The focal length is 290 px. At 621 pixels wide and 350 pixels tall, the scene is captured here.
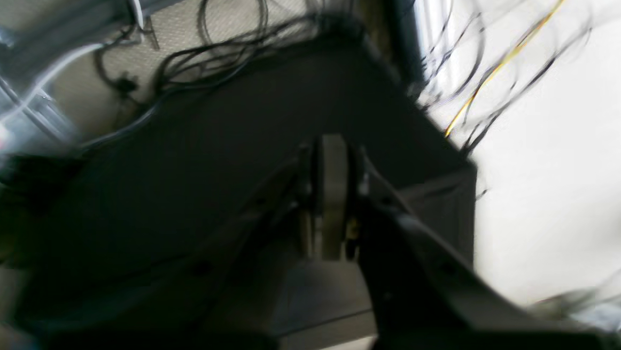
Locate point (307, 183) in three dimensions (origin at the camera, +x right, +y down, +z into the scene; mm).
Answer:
(-1, 3, 93)

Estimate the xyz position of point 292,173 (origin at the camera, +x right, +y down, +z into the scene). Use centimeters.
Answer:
(-0.6, 0.0, 9.7)

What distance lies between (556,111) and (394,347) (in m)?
0.328

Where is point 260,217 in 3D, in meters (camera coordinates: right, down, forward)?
(-0.013, 0.011, 0.080)

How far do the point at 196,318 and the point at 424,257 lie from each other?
0.048 m

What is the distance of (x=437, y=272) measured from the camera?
0.200 ft

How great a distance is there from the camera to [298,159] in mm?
101

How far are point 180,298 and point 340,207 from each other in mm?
51

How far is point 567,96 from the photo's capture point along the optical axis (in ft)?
0.836

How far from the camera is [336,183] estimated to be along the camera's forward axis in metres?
0.092

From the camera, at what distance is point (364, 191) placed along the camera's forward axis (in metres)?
0.088

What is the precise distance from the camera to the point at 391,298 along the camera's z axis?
7.8 centimetres

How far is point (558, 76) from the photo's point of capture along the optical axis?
0.245 m

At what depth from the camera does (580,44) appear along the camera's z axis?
0.229 m

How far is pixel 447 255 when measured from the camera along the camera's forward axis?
0.212ft
